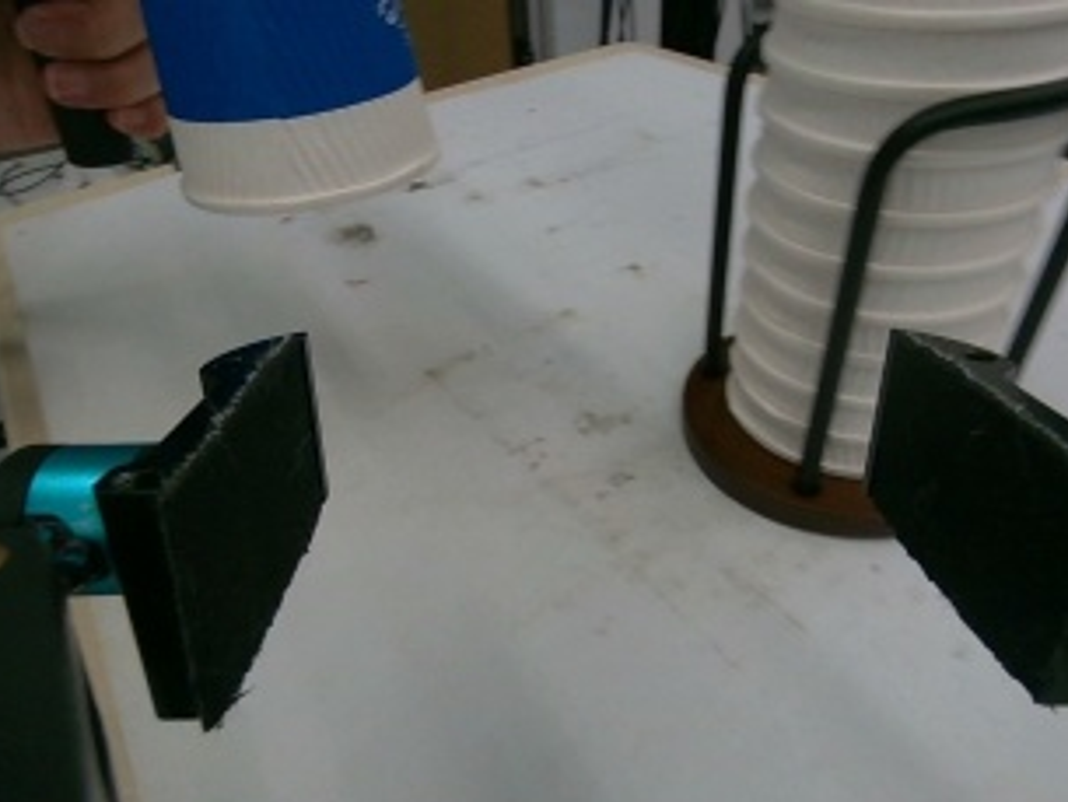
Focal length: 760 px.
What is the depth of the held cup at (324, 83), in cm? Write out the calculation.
Actual span ~ 6.5 cm
Opposite edges: (170, 115), (414, 66)
Apparent span = sqrt((414 - 170)**2 + (115 - 66)**2) = 249 px
Distance = focal length * actual span / apparent span = 760 * 6.5 / 249 = 19.8 cm
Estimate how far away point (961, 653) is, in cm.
20.0
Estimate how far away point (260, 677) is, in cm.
21.0
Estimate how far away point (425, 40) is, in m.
1.87
